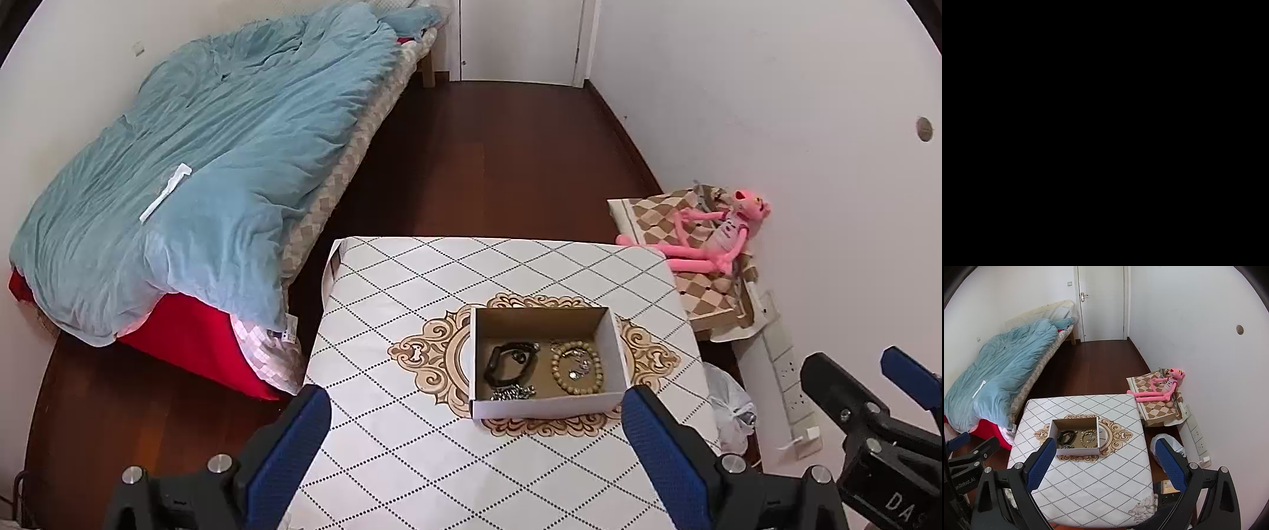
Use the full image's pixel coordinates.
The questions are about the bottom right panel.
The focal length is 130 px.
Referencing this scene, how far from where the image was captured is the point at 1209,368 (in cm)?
47.4

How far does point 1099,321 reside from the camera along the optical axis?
200.7cm

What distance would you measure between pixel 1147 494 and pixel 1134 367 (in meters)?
1.531

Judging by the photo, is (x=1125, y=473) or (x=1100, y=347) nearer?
(x=1125, y=473)

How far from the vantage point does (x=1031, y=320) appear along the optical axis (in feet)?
5.390

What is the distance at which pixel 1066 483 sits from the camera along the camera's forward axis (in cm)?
34.9

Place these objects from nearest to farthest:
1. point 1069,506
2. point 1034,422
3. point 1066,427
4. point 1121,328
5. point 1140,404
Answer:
point 1069,506
point 1066,427
point 1034,422
point 1140,404
point 1121,328

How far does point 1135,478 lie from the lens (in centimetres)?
35.8

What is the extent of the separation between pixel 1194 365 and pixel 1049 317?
2.281 m

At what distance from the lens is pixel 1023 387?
0.701 m

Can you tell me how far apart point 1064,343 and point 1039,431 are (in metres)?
2.319

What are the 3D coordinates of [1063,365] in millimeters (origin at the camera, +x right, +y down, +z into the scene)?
(-617, -560, 1695)

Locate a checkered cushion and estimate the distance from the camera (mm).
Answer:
(1155, 408), 841 mm

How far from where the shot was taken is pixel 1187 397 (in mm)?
725

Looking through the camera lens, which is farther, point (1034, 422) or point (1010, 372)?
point (1010, 372)

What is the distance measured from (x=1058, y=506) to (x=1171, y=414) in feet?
2.738

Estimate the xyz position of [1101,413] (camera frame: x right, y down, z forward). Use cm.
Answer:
(-1.6, 4.2, 54.7)

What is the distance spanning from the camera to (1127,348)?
2046 mm
